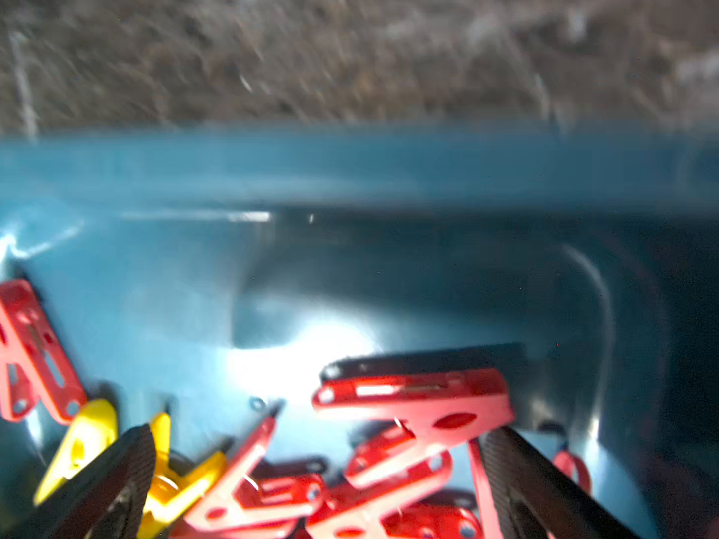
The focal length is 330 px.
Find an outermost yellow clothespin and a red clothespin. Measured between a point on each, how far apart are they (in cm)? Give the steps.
Outermost yellow clothespin: pixel (91, 432), depth ~ 12.9 cm
Red clothespin: pixel (19, 333), depth ~ 12.4 cm
Difference across the image ~ 4.4 cm
Depth difference = 12.9 - 12.4 = 0.5 cm
Total distance = sqrt(difference across the image**2 + depth difference**2) = sqrt(4.4**2 + 0.5**2) = 4.4 cm
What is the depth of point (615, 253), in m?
0.084
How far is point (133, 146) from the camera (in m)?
0.108
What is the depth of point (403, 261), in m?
0.095
